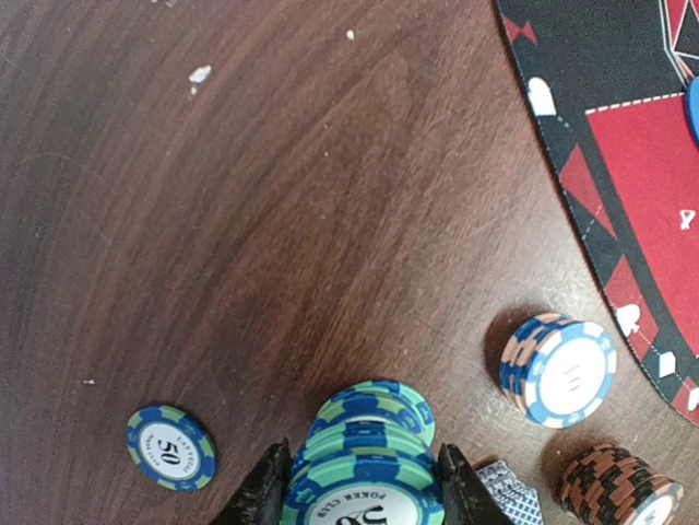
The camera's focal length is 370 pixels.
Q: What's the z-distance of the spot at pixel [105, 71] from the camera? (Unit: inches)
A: I'd estimate 4.2 in.
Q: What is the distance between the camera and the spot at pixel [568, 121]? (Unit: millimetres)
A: Roughly 115 mm.
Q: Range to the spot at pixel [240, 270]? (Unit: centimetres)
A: Its depth is about 11.8 cm.
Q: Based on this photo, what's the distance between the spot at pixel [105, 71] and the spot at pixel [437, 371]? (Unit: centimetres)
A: About 17.3 cm, straight-line.
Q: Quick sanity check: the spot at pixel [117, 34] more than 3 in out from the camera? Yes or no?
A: Yes.
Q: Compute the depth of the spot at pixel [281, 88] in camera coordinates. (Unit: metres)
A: Looks like 0.112 m.
